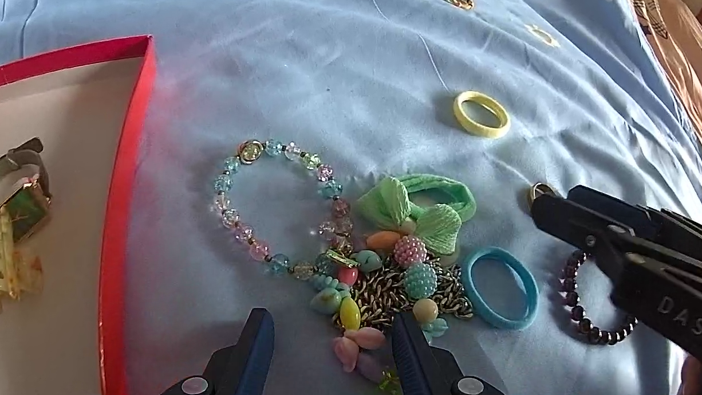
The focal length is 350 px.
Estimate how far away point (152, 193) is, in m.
0.14
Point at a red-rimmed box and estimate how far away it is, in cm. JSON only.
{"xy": [51, 100], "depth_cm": 15.3}
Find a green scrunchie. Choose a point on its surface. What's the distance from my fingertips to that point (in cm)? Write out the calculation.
Where the fingertips would meet: pixel (331, 321), depth ~ 13.1 cm
Green scrunchie: pixel (385, 206), depth ~ 14.5 cm
Forward = object depth - fingertip depth = 14.5 - 13.1 = 1.4 cm
Right of the fingertips ~ 2.2 cm
Down from the fingertips ~ -4.4 cm
Distance = sqrt(forward**2 + right**2 + down**2) = sqrt(1.4**2 + 2.2**2 + (-4.4)**2) = 5.1 cm
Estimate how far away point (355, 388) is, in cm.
11.3
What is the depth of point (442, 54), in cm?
20.6
